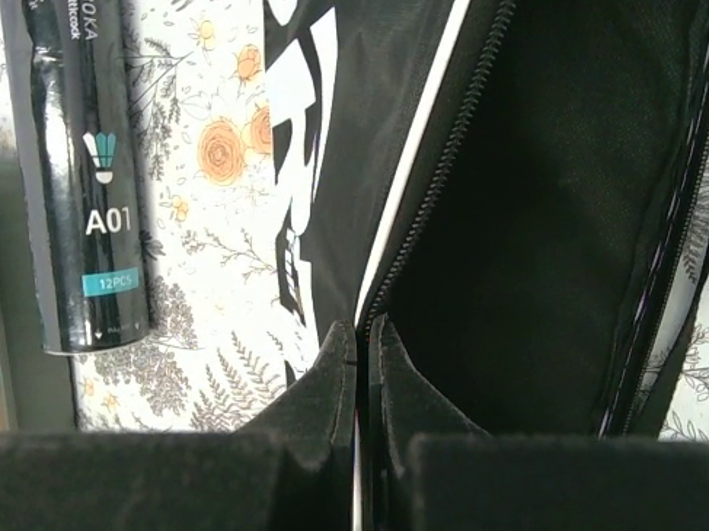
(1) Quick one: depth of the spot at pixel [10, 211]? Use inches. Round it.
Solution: It's roughly 16 inches from the lens.
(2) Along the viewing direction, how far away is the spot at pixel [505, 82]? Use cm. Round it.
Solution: Depth: 23 centimeters.
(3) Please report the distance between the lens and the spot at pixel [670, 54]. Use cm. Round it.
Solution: Approximately 20 centimeters.
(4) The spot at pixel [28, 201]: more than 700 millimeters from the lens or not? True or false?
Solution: False
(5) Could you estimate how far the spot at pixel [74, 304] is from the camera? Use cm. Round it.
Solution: Depth: 35 centimeters.
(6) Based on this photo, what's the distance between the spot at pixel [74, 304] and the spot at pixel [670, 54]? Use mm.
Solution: Close to 337 millimeters.
